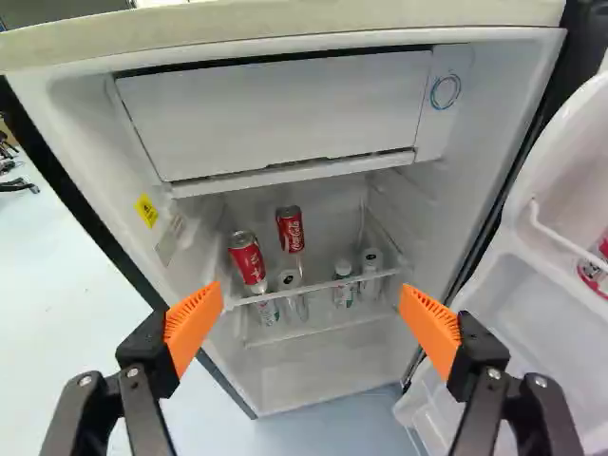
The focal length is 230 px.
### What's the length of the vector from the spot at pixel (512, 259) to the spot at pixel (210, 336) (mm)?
417 millimetres

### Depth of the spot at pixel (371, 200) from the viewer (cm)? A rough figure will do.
62 centimetres

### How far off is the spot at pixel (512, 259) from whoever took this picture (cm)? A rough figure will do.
22 centimetres

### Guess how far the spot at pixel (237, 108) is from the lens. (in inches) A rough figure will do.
9 inches

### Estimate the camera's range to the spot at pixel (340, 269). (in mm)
542 millimetres

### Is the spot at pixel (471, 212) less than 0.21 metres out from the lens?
no

